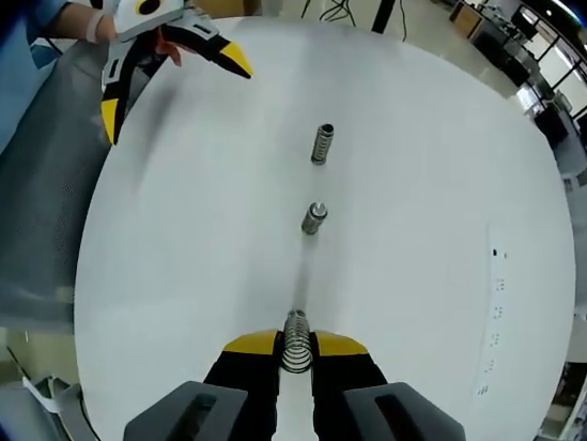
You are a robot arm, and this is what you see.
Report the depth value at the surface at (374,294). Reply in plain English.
The estimated depth of the surface at (374,294) from the camera is 8.3 in.
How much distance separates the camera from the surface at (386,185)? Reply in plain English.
The surface at (386,185) has a depth from the camera of 9.7 in.
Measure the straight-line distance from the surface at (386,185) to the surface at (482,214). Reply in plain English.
The estimated distance from the surface at (482,214) to the surface at (386,185) is 6.9 in.
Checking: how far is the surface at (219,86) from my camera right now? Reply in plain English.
In camera coordinates, the surface at (219,86) has a depth of 11.0 in.
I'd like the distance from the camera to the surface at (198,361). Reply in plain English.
The surface at (198,361) sits 7.1 in from the camera.
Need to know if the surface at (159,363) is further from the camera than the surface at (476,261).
No.
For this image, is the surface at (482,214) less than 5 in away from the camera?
No.
